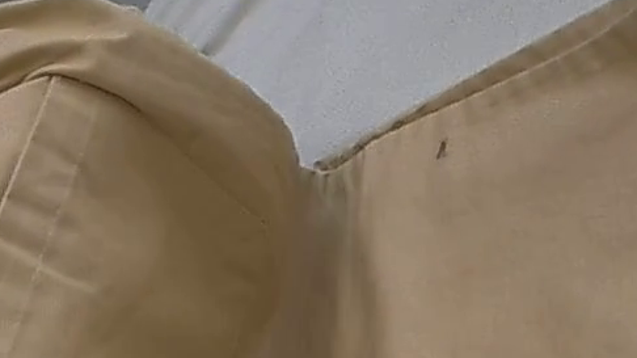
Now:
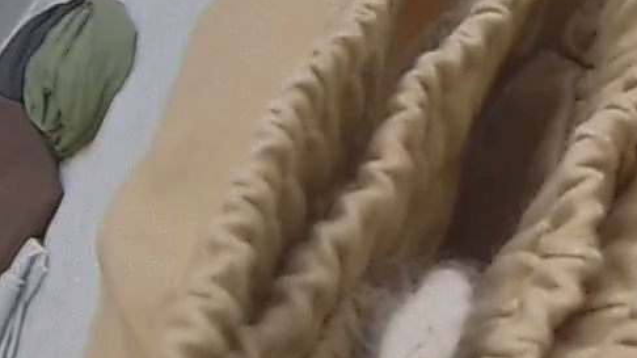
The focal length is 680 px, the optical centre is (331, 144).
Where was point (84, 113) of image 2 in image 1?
hidden
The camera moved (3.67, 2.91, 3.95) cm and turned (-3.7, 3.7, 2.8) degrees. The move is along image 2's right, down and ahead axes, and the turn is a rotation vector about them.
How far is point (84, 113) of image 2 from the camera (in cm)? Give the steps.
In image 1: hidden, so can't triangulate
Depth by eye ≈ 43.2 cm
